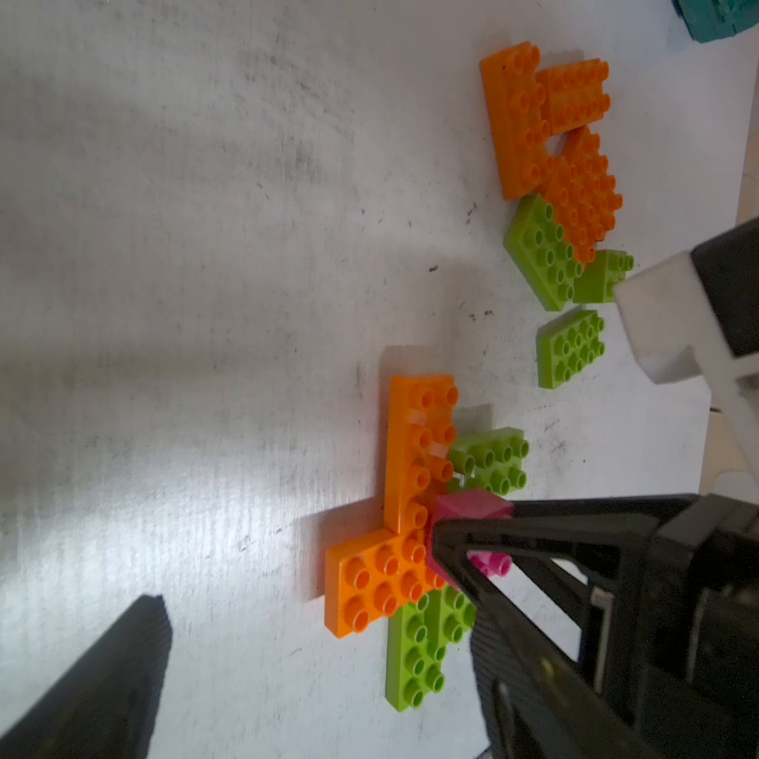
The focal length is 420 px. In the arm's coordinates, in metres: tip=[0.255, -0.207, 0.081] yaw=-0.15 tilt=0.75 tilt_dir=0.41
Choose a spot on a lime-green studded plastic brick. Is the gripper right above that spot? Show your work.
Lime-green studded plastic brick: at (536, 246)
Going straight down, the gripper lands at: (202, 517)
Offset right in the picture ≈ 0.176 m
Offset up in the picture ≈ 0.101 m
Picture right, in the arm's axes = (cos(yaw), sin(yaw)) = (cos(-0.15), sin(-0.15)) = (0.989, -0.149)
Picture up, in the arm's axes = (-sin(yaw), cos(yaw)) = (0.149, 0.989)
Move = offset right × picture right + offset up × picture up = 0.176 × (0.989, -0.149) + 0.101 × (0.149, 0.989) = (0.189, 0.074) m
Goal = tip + move = (0.255, -0.207) + (0.189, 0.074) = (0.444, -0.133) m
Length of the move = √(0.189² + 0.074²) = 0.203 m
Lined up (within 0.02 m)? 0.203 ≥ 0.02, so no
